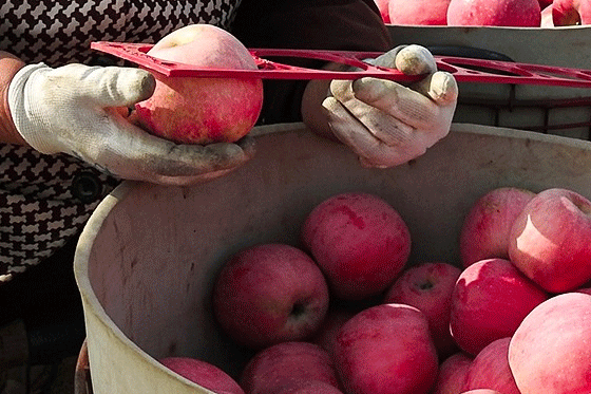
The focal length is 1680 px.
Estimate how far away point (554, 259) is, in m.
1.357
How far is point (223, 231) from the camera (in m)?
1.404
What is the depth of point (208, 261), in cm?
139.4
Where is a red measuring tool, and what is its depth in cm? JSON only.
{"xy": [377, 72], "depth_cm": 133.5}
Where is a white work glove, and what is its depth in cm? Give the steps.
Location: (107, 128)
Endpoints: (10, 86), (231, 170)
Apparent span = sqrt((231 - 10)^2 + (170 - 86)^2) = 236 px
True span ≈ 18.1 cm
Depth = focal length * true span / apparent span = 1680 * 18.1 / 236 = 128.8 cm
